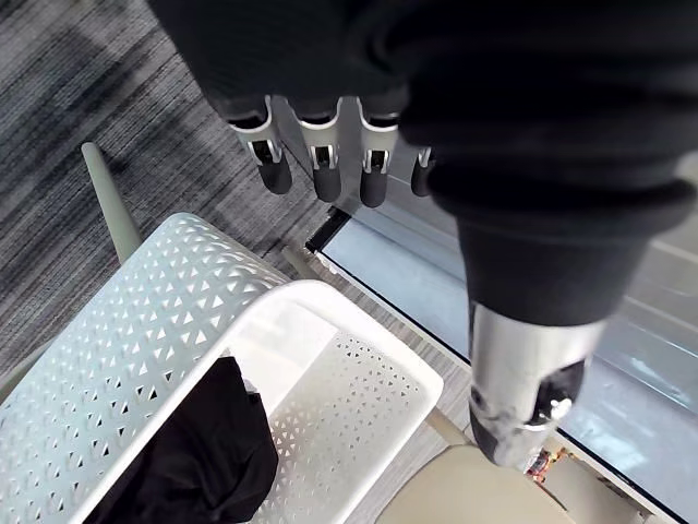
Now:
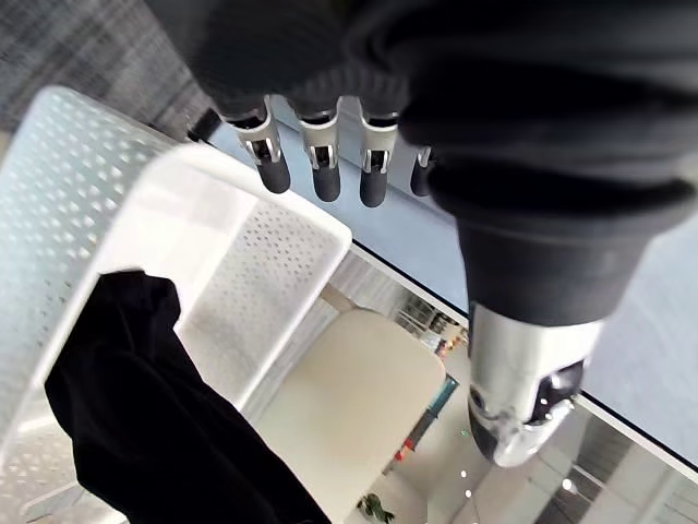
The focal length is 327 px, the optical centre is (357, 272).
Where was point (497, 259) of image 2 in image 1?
on the gripper
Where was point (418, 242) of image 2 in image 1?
hidden
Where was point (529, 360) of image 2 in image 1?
on the gripper
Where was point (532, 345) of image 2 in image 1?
on the gripper
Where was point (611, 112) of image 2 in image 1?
on the gripper
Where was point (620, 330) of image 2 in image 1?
out of view
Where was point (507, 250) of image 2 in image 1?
on the gripper
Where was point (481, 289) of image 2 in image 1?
on the gripper
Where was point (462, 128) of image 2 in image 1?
on the gripper
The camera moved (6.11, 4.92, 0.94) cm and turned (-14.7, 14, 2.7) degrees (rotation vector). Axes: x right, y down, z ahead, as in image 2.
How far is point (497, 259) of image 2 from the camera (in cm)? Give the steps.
In image 1: it moves with the camera, so can't triangulate
Depth by eye: about 6.6 cm
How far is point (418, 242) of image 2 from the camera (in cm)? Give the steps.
In image 1: hidden, so can't triangulate
Depth by eye: about 51.0 cm
